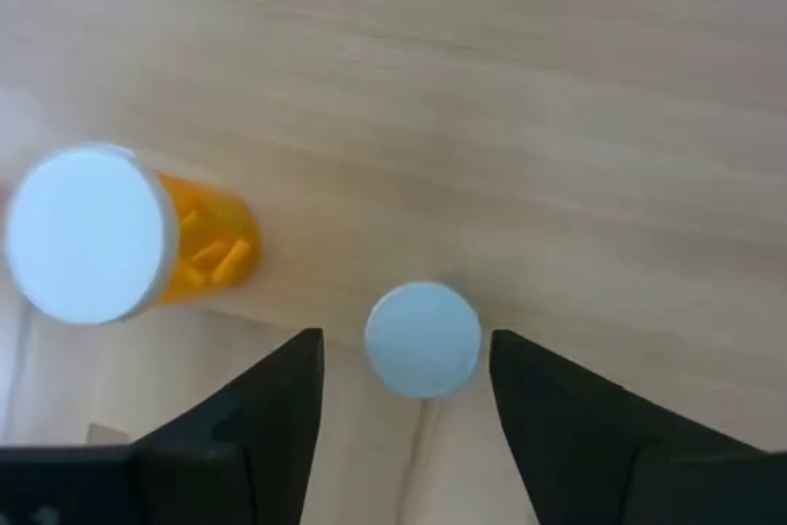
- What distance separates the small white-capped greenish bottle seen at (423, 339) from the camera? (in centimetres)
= 10.6
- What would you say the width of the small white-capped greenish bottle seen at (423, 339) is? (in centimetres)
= 2.6
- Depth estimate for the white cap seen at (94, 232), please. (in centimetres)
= 11.2
